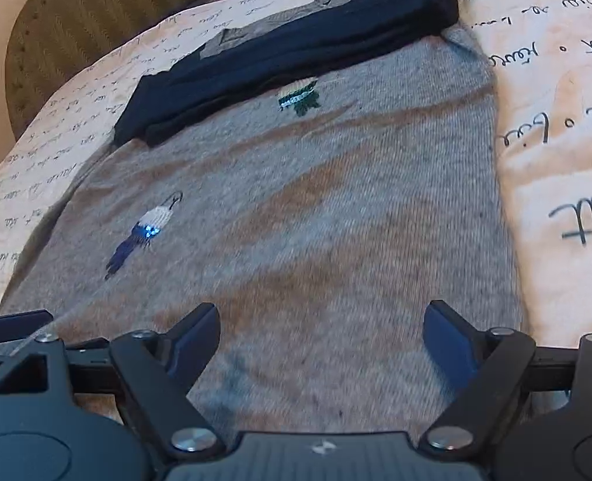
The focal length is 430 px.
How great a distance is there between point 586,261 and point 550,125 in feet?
0.271

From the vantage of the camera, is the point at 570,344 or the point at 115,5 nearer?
the point at 570,344

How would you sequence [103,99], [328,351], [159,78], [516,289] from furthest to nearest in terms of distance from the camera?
[103,99] → [159,78] → [328,351] → [516,289]

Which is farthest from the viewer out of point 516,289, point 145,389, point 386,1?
point 386,1

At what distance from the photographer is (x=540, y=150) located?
0.179 m

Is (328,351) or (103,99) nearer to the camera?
(328,351)

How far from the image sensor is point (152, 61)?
63.1 centimetres

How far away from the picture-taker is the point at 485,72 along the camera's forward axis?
225 millimetres

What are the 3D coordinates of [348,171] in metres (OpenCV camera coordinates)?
(0.029, -0.038, 0.237)

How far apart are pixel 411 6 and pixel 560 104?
6.66 inches

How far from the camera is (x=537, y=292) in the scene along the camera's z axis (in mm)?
142

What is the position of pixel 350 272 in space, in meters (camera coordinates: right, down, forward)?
(0.024, 0.014, 0.193)

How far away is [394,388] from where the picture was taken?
0.150 metres

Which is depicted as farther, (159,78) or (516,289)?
(159,78)

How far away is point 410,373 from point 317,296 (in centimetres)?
5.8

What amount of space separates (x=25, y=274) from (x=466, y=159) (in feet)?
1.280

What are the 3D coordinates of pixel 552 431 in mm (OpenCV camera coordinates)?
(38, 30, 54)

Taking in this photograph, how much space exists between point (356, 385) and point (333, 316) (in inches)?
1.37

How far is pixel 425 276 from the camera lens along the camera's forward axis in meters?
0.172

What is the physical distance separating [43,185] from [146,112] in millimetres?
209

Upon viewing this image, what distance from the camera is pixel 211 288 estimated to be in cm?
22.7

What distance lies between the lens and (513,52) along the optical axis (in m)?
0.234

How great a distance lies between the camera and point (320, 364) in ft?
0.564
